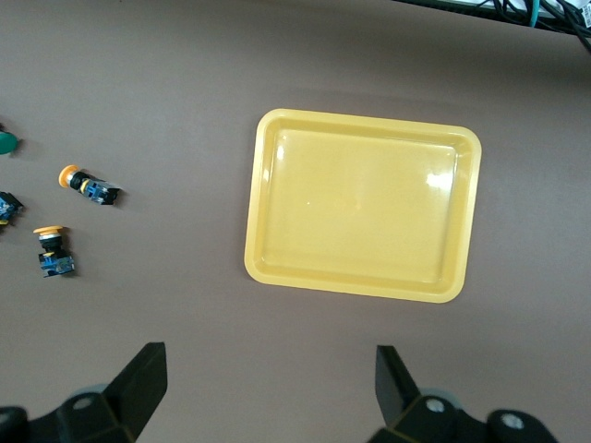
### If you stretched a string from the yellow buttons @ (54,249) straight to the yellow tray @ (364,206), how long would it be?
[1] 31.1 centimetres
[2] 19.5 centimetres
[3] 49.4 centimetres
[3] 49.4 centimetres

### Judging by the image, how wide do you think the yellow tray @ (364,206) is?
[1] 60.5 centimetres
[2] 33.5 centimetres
[2] 33.5 centimetres

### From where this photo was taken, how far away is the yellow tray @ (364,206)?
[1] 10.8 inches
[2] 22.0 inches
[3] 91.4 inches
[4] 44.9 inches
[2] 22.0 inches

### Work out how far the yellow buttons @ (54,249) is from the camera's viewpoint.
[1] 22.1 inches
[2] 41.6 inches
[1] 22.1 inches

